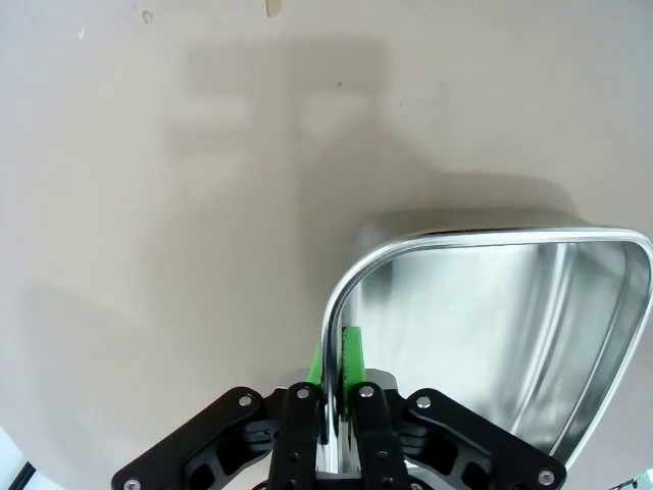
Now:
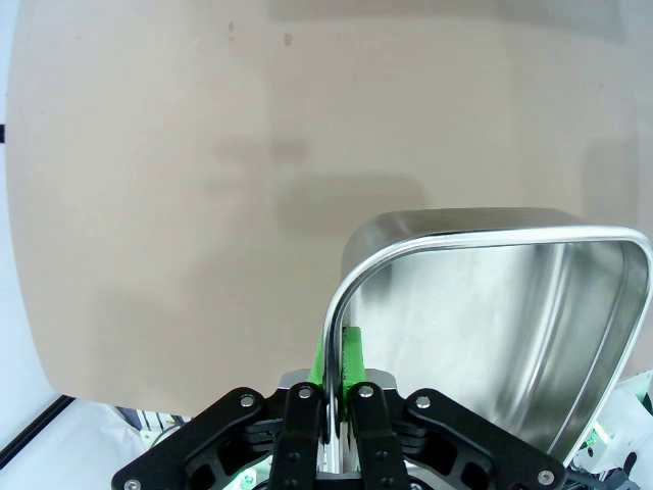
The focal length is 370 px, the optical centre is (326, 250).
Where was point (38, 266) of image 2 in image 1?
out of view
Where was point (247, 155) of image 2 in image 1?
[210, 273]
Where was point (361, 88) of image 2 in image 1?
[456, 119]
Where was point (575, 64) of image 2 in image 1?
out of view
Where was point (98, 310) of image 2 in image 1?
[62, 436]
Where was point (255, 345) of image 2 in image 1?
out of view
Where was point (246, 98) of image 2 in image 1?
[189, 152]
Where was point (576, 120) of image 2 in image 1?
out of view
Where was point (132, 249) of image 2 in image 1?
[74, 387]
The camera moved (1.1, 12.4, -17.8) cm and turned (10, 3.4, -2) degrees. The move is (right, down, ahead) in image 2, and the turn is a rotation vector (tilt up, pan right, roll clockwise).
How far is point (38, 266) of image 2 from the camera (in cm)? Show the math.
Match in image 1: out of view, so can't triangulate
Estimated depth ≈ 35.8 cm
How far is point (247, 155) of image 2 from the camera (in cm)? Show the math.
Match in image 1: (210, 273)
Lens distortion: small
With the camera's turn undone = (210, 273) rotated by (-10, -3.4, 2) degrees = (180, 336)
Parallax in y = 336 - 155 = 181 px
Pixels from centre = 336 - 250 = 86 px
Depth = (focal length * move down - pixels from centre * move ahead) / parallax = (370 * 12.4 - 86 * (-17.8)) / 181 = (4588 - (-1530.8)) / 181 = 6118.8 / 181 = 33.8 cm
